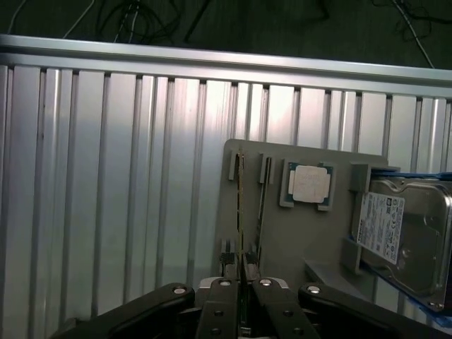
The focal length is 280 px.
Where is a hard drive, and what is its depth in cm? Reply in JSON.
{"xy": [417, 268], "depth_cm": 22.9}
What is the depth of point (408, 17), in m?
1.205
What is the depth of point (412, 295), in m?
0.232
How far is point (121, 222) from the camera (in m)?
0.350
